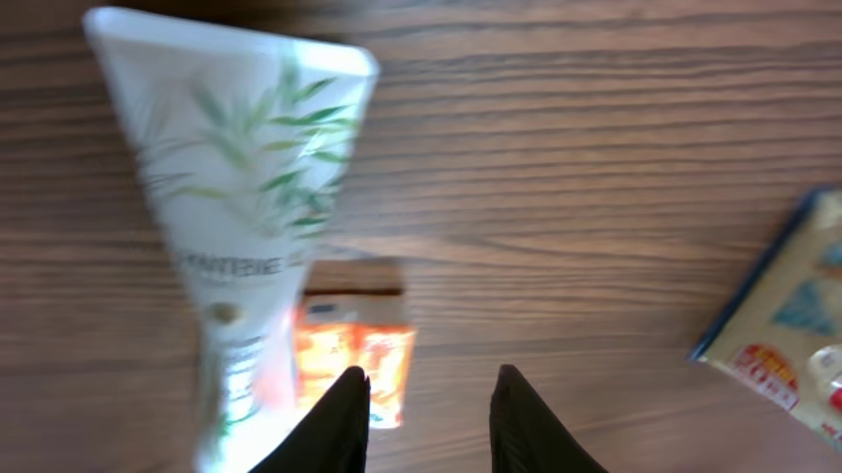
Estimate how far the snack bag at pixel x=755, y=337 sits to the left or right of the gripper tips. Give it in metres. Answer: right: 0.218
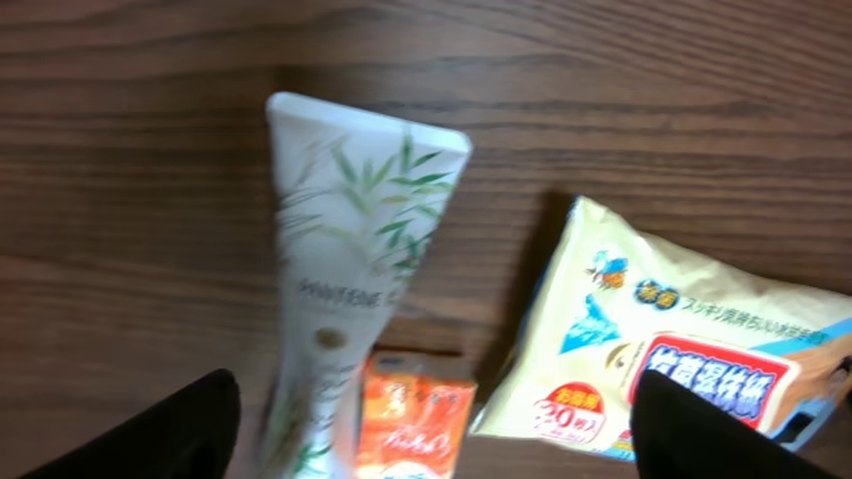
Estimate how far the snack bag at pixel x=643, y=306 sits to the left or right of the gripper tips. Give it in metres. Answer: right: 0.102
